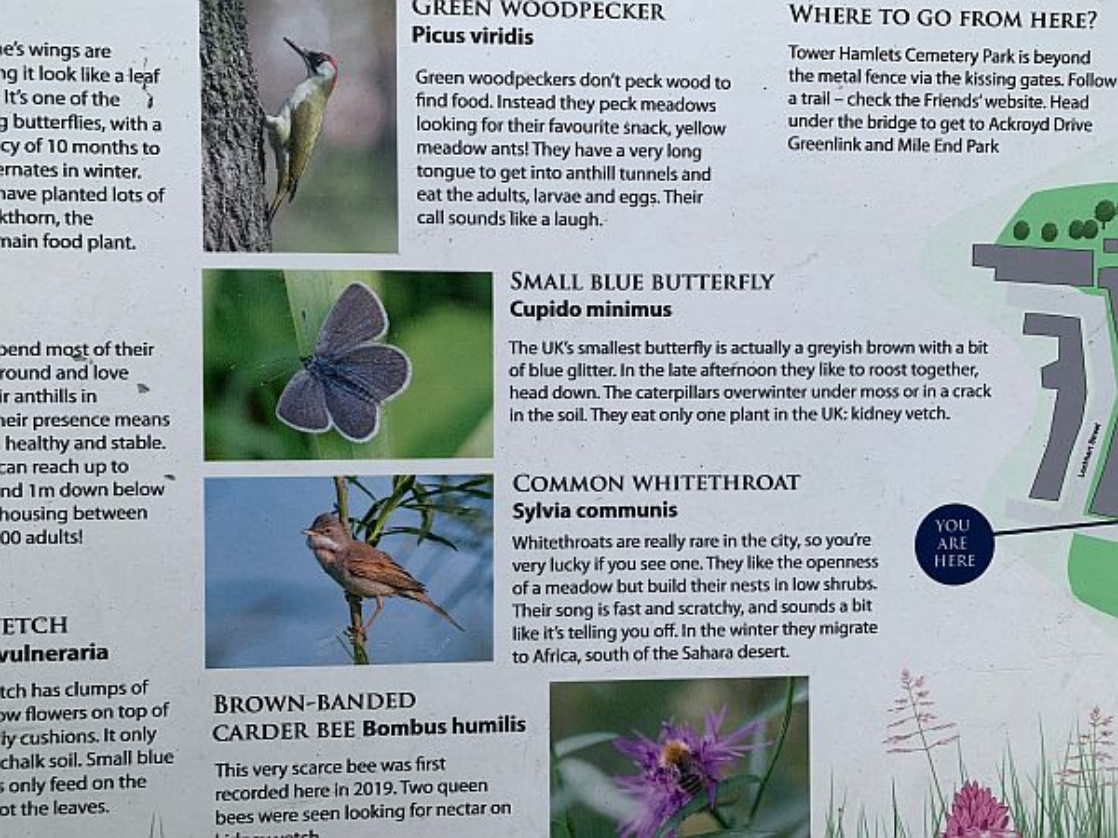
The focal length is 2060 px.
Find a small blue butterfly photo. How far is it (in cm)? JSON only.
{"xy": [345, 364], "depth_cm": 71.7}
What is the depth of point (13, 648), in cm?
70.5
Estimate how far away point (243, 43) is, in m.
0.711
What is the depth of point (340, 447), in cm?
71.7
